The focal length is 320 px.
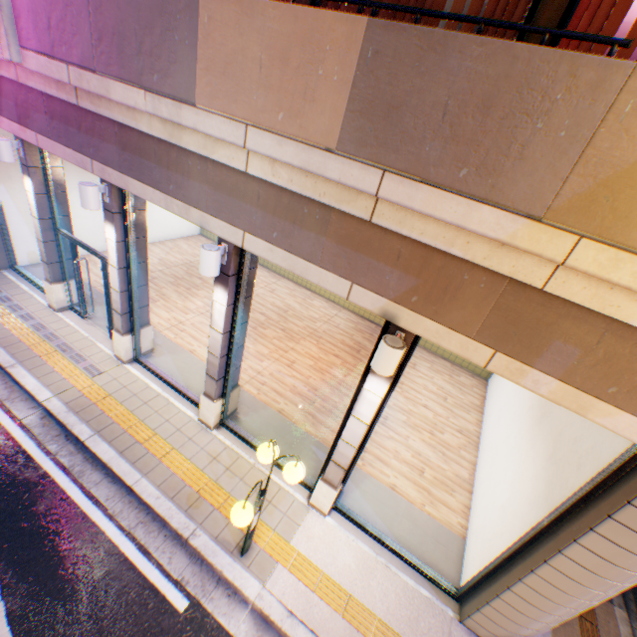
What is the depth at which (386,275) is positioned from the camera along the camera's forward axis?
12.1 feet

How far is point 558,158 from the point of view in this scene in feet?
8.08

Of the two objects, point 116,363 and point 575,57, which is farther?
point 116,363

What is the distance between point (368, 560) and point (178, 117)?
24.3 ft

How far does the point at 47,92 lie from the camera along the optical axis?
538 cm

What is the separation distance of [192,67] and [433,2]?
296 centimetres

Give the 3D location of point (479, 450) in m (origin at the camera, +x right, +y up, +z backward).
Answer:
(4.07, -3.34, -8.06)

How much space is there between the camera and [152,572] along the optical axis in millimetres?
4828

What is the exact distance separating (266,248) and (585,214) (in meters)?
3.41

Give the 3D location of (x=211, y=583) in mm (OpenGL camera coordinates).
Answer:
(-1639, -4063, -4879)

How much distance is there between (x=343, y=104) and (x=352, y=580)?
22.0ft

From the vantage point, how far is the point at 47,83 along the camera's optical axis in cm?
529

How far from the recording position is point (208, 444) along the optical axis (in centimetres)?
656

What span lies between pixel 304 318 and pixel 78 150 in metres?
7.60

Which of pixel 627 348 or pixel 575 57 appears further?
pixel 627 348

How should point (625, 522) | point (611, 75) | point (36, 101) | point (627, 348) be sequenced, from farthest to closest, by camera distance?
point (36, 101) > point (625, 522) > point (627, 348) > point (611, 75)

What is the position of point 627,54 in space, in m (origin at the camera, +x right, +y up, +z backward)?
(3.10, 2.65, -3.19)

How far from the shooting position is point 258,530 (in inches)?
215

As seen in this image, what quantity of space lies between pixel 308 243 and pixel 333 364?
20.4 ft

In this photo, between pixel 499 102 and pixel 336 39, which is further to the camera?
pixel 336 39

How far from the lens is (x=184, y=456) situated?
245 inches

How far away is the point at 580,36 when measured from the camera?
2223mm

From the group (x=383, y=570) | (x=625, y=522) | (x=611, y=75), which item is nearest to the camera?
(x=611, y=75)
